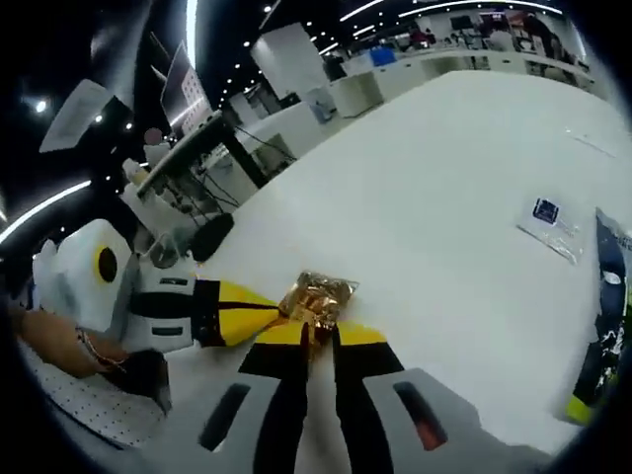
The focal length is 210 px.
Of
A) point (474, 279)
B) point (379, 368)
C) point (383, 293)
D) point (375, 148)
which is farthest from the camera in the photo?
point (375, 148)

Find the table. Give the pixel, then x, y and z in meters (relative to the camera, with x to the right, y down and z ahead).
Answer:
(443, 148), at (0.151, -0.103, 0.207)

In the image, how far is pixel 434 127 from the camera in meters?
0.252

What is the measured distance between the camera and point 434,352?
0.289ft

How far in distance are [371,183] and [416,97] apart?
1.258ft

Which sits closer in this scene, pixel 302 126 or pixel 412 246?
pixel 412 246

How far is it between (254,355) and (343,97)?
3644 millimetres

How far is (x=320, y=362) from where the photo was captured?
11.6cm

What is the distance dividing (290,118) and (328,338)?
6.341 feet

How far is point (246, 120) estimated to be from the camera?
4350 mm

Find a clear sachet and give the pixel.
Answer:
(548, 217)

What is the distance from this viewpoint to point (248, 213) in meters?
0.337

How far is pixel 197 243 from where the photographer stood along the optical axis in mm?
307

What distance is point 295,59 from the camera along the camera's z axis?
3.314m

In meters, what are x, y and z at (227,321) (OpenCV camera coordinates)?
(-0.067, 0.064, 0.132)

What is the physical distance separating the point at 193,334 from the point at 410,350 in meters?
0.143

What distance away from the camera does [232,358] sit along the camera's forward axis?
0.147m

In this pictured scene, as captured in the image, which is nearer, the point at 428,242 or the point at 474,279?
the point at 474,279

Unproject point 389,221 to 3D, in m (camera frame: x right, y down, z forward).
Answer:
(0.060, -0.010, 0.174)

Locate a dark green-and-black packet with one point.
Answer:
[605, 325]
